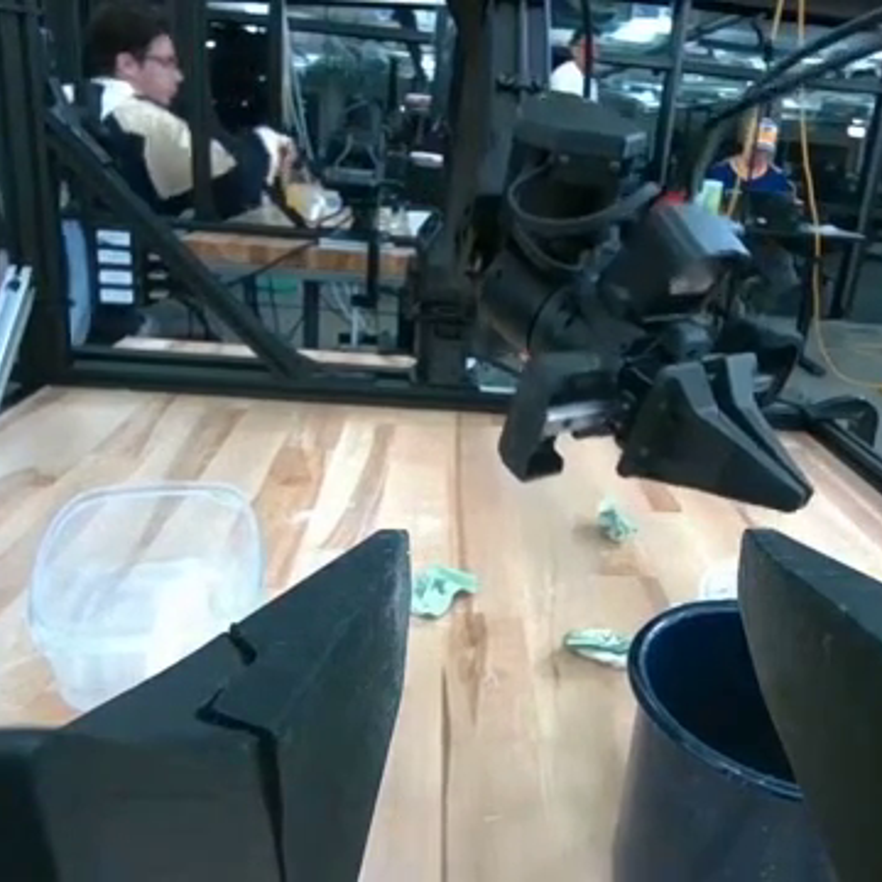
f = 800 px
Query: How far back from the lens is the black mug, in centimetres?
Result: The z-distance from the camera to the black mug is 18.4 centimetres.
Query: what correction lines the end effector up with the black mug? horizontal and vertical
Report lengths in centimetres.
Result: You point straight at the black mug after moving 3.5 centimetres to the right and 9.3 centimetres down.
